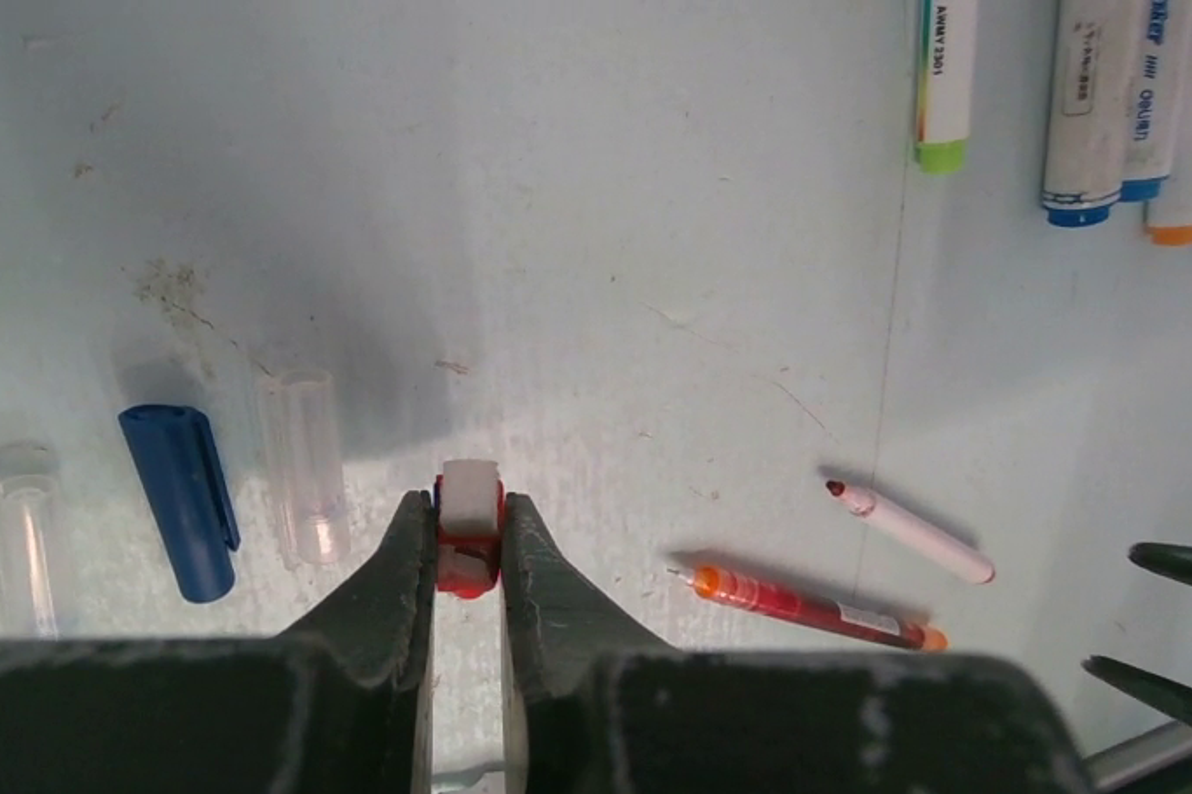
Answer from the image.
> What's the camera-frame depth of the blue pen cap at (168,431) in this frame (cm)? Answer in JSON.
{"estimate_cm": 13.6}
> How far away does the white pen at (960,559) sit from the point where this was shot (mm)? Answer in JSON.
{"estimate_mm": 234}
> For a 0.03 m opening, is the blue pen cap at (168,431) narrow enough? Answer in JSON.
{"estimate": true}
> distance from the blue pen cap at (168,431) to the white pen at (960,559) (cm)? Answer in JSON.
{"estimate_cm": 23.3}
